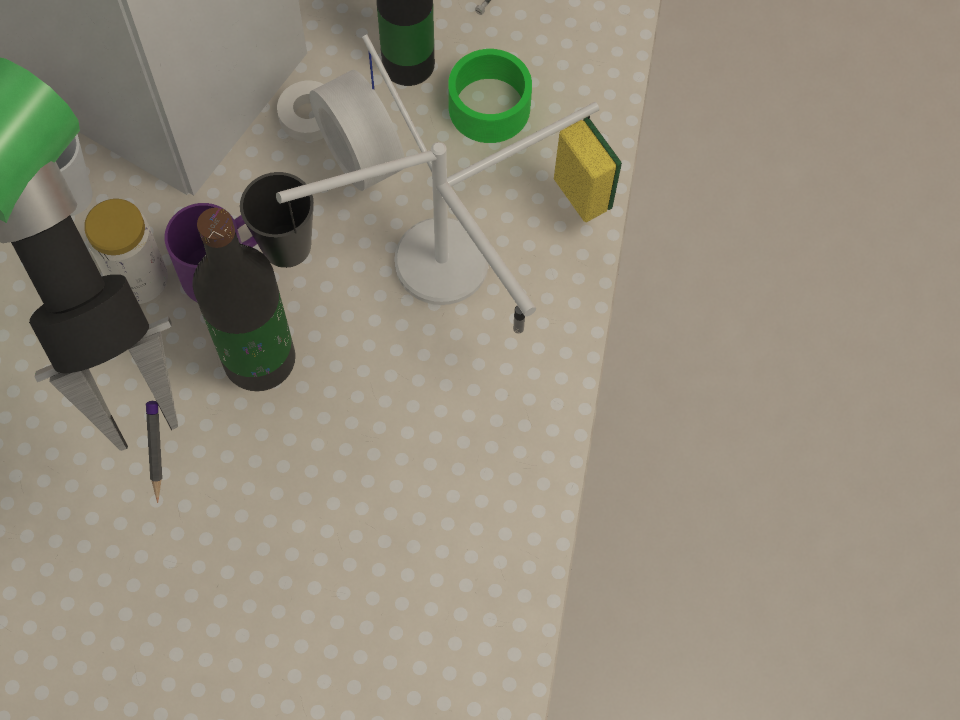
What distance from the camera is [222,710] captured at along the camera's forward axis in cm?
141.2

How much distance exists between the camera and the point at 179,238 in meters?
1.542

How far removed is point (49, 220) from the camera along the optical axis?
3.712 feet

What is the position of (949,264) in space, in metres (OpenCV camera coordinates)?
(0.789, -0.161, 2.502)

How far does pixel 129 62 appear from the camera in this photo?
4.589 ft

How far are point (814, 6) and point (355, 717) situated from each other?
1.771 meters

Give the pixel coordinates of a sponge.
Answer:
(586, 169)

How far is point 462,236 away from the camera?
159.0 cm

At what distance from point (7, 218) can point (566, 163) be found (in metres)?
0.594

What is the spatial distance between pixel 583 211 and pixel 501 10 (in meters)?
0.321

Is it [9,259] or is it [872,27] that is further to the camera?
[872,27]

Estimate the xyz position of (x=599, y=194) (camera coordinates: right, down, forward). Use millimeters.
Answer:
(121, -167, 1502)

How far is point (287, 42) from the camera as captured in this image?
5.348 ft

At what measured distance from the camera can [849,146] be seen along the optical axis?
2586mm

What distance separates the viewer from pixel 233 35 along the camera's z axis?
150.8cm

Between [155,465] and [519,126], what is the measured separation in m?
0.613

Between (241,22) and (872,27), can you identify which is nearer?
(241,22)

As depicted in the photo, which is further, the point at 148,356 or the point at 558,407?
the point at 558,407
